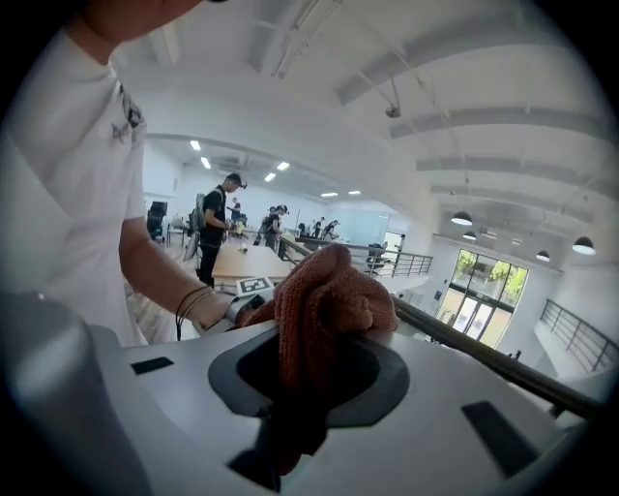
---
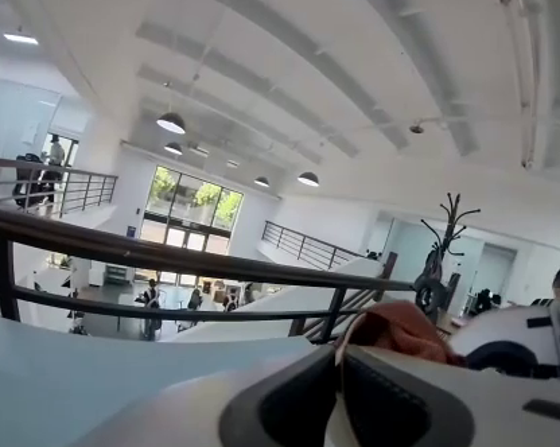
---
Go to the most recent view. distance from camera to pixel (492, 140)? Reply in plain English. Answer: Pixel (492, 140) is at a depth of 6.7 ft.
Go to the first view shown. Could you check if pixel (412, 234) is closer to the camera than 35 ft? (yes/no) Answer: Yes
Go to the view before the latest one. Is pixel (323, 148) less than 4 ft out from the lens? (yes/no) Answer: No
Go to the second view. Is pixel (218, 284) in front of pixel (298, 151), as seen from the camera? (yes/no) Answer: No
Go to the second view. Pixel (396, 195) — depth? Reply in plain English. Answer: Pixel (396, 195) appears at a camera distance of 12.5 ft.
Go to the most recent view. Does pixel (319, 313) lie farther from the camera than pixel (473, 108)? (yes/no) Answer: No
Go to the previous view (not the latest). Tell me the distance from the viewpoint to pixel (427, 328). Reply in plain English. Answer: The depth of pixel (427, 328) is 1.6 ft.
